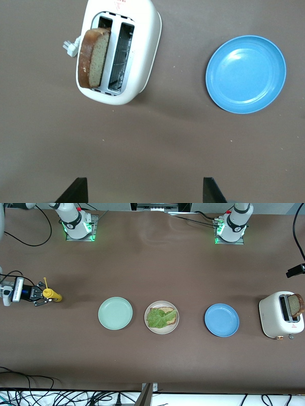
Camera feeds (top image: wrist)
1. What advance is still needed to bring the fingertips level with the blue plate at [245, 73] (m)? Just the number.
0.355
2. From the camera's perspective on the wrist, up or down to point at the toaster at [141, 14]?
up
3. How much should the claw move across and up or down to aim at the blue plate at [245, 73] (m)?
0.234 right / 0.119 up
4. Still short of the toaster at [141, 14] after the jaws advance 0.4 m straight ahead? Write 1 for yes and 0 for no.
0
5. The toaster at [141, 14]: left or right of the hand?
left
